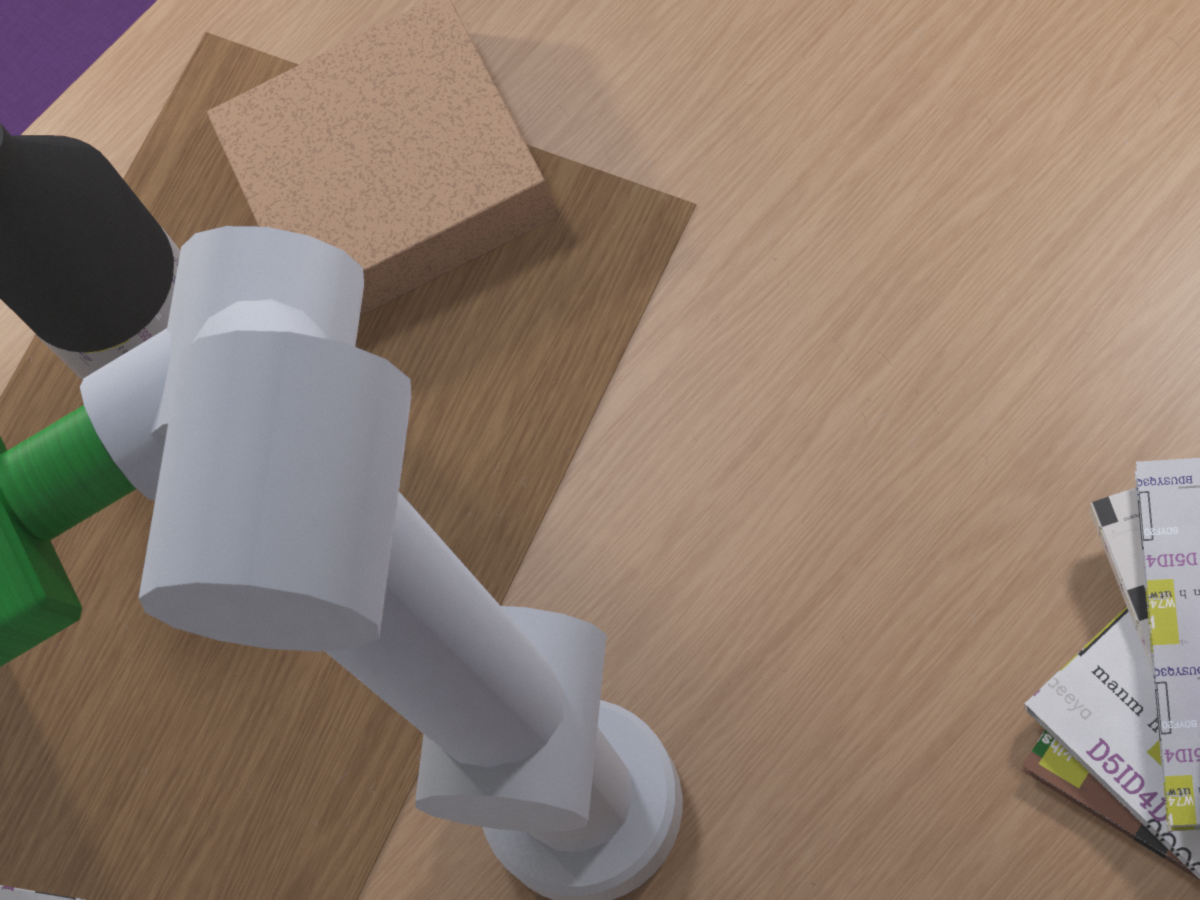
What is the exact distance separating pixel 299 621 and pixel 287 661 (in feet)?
1.815

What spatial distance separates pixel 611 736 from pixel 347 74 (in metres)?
0.436

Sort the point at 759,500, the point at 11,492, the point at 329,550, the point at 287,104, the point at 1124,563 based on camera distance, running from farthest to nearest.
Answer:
the point at 287,104, the point at 759,500, the point at 1124,563, the point at 11,492, the point at 329,550

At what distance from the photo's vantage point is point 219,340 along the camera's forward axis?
0.774m

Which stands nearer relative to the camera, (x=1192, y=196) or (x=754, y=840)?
(x=754, y=840)

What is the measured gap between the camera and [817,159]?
137.3 cm

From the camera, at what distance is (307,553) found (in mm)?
746

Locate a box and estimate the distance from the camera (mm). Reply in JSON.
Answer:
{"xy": [388, 153], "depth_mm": 1367}

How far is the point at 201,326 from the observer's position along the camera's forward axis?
97.1cm

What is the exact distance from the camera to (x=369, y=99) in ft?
4.536

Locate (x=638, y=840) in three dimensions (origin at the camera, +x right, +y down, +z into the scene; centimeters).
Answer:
(2.0, 20.4, 121.4)

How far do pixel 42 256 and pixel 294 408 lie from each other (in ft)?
1.422

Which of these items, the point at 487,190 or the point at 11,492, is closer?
the point at 11,492

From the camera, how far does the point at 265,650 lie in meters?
1.323

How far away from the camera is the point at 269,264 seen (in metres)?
0.975

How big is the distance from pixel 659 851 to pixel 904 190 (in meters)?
0.413

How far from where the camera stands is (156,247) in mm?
1216

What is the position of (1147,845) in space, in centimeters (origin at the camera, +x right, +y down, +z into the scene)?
(28.2, 20.4, 120.2)
